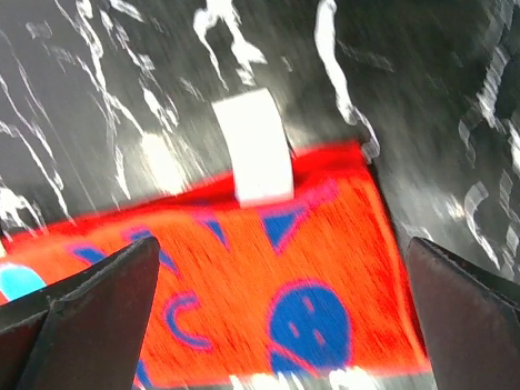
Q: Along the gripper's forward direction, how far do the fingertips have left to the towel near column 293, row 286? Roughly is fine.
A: Approximately 3 cm
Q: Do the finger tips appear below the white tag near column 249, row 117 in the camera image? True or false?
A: True
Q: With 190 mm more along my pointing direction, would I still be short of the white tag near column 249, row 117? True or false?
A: False
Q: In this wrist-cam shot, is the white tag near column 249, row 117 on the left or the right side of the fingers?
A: Left
